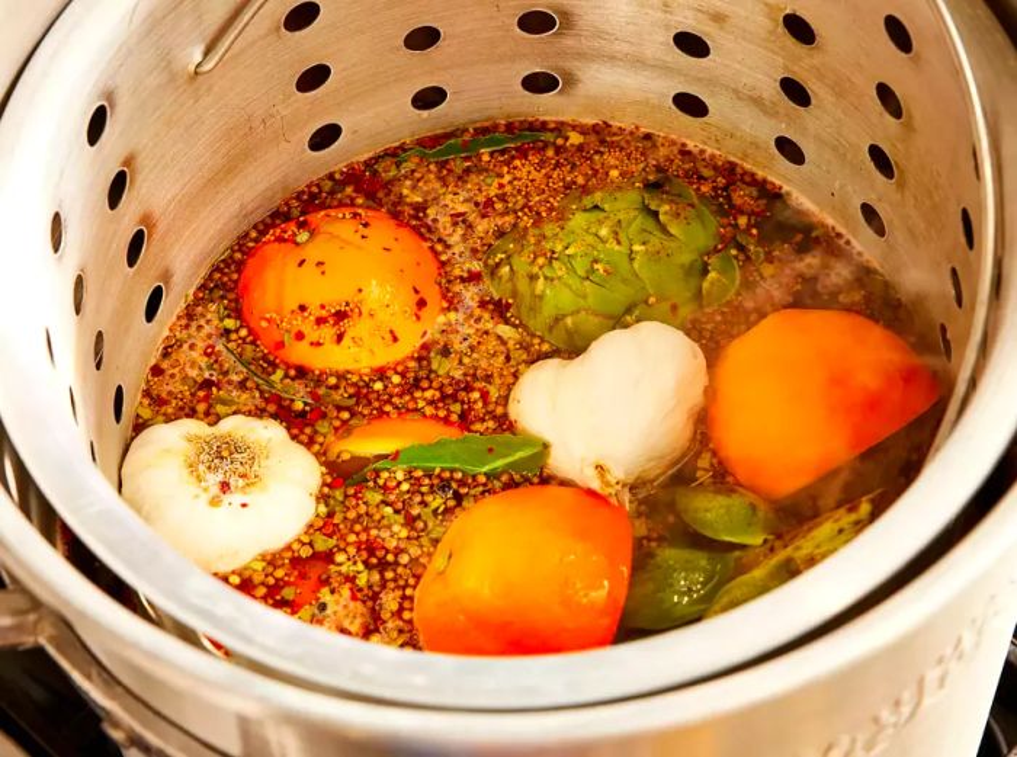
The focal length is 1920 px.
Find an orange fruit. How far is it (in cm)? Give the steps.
Pixel: (811, 397)
Edge pixels: (712, 435), (916, 356)
Span in pixels = sqrt((916 - 712)^2 + (435 - 356)^2) = 219 px
Physical span: about 7.0 cm
Distance = focal length * physical span / span in pixels = 1920 * 7.0 / 219 = 61.4 cm
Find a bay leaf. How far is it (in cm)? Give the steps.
Pixel: (471, 455)
Edge pixels: (350, 481), (547, 451)
Span in pixels = sqrt((547 - 350)^2 + (481 - 451)^2) = 199 px
Physical span: about 6.6 cm
Distance = focal length * physical span / span in pixels = 1920 * 6.6 / 199 = 63.7 cm
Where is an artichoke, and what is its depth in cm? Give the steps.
Pixel: (606, 262)
Edge pixels: (496, 294), (716, 230)
Span in pixels = sqrt((716 - 496)^2 + (294 - 230)^2) = 229 px
Physical span: about 8.0 cm
Distance = focal length * physical span / span in pixels = 1920 * 8.0 / 229 = 67.1 cm
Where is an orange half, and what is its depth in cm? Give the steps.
Pixel: (340, 289)
Edge pixels: (240, 295), (438, 285)
Span in pixels = sqrt((438 - 240)^2 + (295 - 285)^2) = 198 px
Physical span: about 6.9 cm
Distance = focal length * physical span / span in pixels = 1920 * 6.9 / 198 = 66.9 cm
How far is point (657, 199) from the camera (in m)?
0.696
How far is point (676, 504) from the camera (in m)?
0.627
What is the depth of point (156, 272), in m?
0.676
